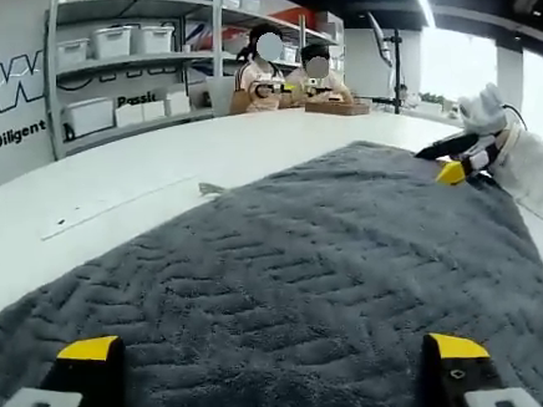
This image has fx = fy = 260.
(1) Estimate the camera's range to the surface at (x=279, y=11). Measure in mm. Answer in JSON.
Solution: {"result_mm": 3621}
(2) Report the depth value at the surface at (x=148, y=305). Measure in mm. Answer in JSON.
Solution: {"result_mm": 126}
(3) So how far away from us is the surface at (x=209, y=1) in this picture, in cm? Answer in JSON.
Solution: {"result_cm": 190.9}
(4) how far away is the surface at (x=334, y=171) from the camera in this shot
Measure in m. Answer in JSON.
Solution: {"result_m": 0.337}
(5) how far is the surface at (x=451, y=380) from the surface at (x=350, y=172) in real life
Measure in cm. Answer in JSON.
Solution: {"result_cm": 29.5}
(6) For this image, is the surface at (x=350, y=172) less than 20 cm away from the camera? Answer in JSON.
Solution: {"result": false}
